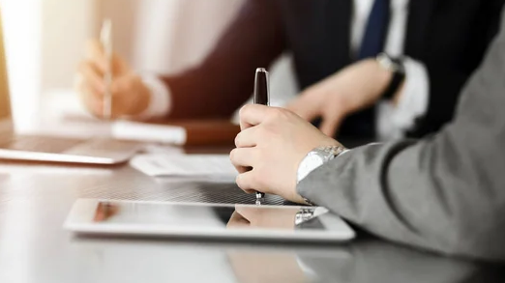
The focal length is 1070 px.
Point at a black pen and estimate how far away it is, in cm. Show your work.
Pixel: (262, 101)
Edge pixels: (259, 204), (262, 68)
Apparent size = sqrt((262 - 259)**2 + (204 - 68)**2) = 136 px
True size ~ 13.0 cm
Distance from the camera = focal length * true size / apparent size = 1070 * 13.0 / 136 = 102.3 cm
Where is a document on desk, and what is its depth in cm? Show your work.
Pixel: (185, 165)
Edge pixels: (131, 163), (235, 169)
Apparent size = sqrt((235 - 131)**2 + (169 - 163)**2) = 104 px
True size ~ 11.6 cm
Distance from the camera = focal length * true size / apparent size = 1070 * 11.6 / 104 = 119.3 cm
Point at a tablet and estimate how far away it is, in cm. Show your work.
Pixel: (206, 222)
Edge pixels: (70, 216), (354, 234)
Apparent size = sqrt((354 - 70)**2 + (234 - 216)**2) = 285 px
True size ~ 24.1 cm
Distance from the camera = focal length * true size / apparent size = 1070 * 24.1 / 285 = 90.5 cm
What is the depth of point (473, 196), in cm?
85.7
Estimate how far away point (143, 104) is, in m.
1.66
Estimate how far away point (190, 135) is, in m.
1.41
